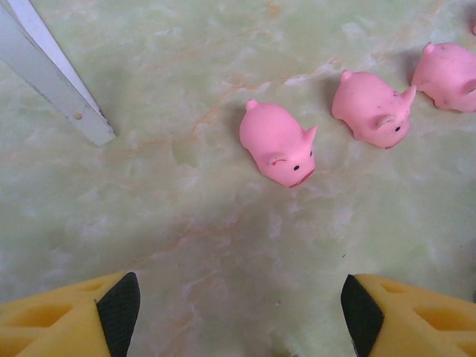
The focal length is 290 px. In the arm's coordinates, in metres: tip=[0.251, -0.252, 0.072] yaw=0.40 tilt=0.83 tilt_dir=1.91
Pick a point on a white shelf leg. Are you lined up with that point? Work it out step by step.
White shelf leg: at (30, 51)
Going straight down, the gripper lands at: (234, 271)
Gap right in the picture ≈ -0.072 m
Gap up in the picture ≈ 0.066 m
Picture right, in the arm's axes = (cos(yaw), sin(yaw)) = (cos(0.40), sin(0.40)) = (0.921, 0.389)
Picture up, in the arm's axes = (-sin(yaw), cos(yaw)) = (-0.389, 0.921)
Move = gap right × picture right + gap up × picture up = -0.072 × (0.921, 0.389) + 0.066 × (-0.389, 0.921) = (-0.092, 0.033) m
Target = tip + move = (0.251, -0.252) + (-0.092, 0.033) = (0.159, -0.219) m
Distance to move = √((-0.092)² + 0.033²) = 0.098 m
Lined up (within 0.02 m)? 0.098 ≥ 0.02, so no
